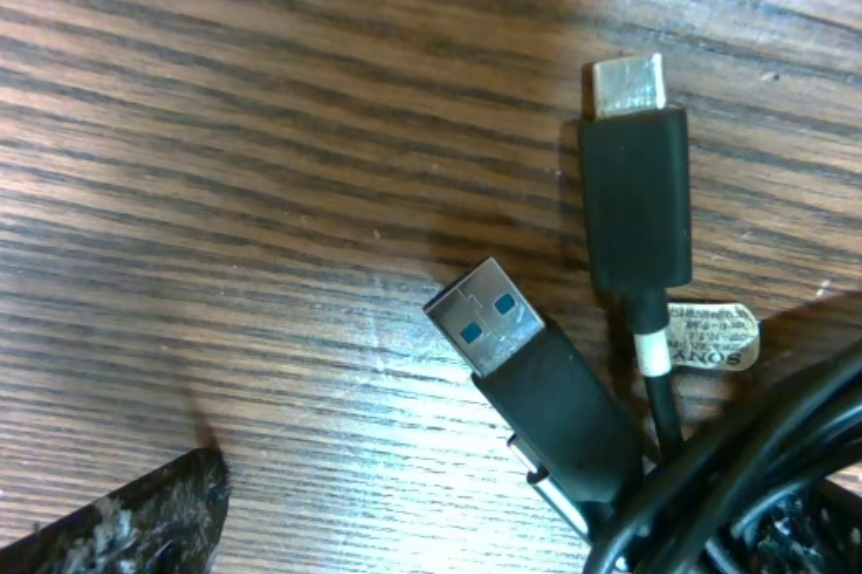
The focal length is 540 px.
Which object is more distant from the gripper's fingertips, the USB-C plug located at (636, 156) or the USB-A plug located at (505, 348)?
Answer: the USB-C plug
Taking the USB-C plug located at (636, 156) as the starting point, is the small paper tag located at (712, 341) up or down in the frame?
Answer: down
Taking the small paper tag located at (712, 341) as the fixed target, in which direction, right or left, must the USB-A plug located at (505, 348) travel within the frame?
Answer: right
